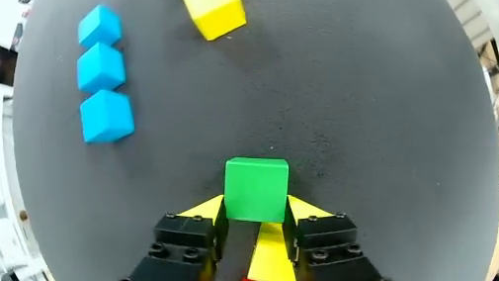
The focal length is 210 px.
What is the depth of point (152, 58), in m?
0.147
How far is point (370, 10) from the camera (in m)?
0.130
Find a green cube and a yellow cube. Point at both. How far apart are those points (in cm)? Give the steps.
Green cube: pixel (255, 187), depth ≈ 9.5 cm
Yellow cube: pixel (272, 257), depth ≈ 9.5 cm
Offset in the image plane ≈ 4.4 cm
Depth offset = 9.5 - 9.5 = 0.0 cm
Straight-line distance = √(offset in the image plane² + depth offset²) = √(4.4² + 0.0²) = 4.4 cm
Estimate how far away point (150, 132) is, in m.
0.141
